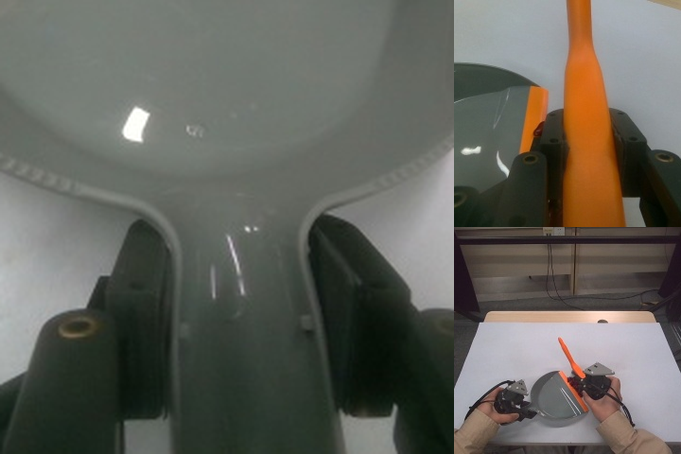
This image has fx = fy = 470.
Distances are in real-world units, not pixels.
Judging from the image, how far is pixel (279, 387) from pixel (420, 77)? They're about 101 millimetres apart.
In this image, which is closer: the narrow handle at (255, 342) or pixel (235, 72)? The narrow handle at (255, 342) is nearer the lens.
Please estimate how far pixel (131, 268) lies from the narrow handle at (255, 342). I get 26 millimetres.
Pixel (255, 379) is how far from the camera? Its depth is about 84 millimetres.
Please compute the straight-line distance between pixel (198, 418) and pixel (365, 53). I get 121 millimetres.
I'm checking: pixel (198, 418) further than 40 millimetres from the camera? Yes
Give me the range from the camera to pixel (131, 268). Looks like 82 millimetres.
